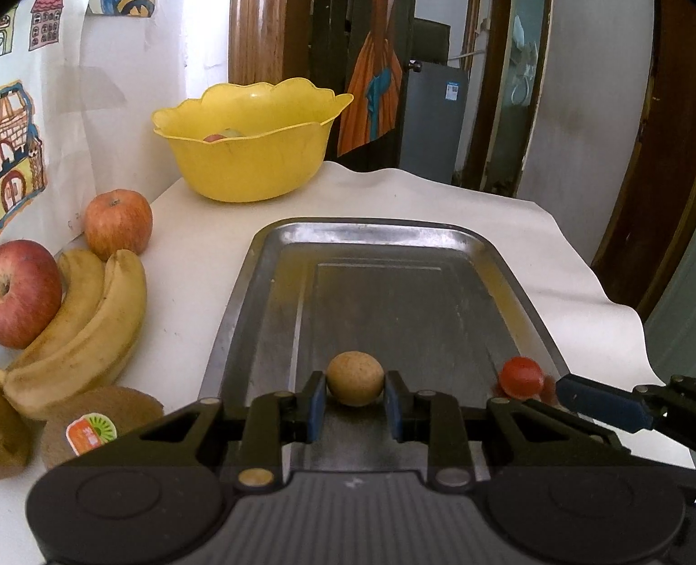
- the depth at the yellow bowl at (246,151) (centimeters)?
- 26.9 centimetres
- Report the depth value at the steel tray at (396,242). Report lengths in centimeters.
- 28.9 centimetres
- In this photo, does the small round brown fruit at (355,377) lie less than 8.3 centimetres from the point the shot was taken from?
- no
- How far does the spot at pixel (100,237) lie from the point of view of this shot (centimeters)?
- 21.5 centimetres
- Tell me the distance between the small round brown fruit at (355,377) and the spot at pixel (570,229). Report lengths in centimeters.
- 121.7 centimetres
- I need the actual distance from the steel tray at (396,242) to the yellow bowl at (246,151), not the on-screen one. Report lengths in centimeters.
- 15.4 centimetres
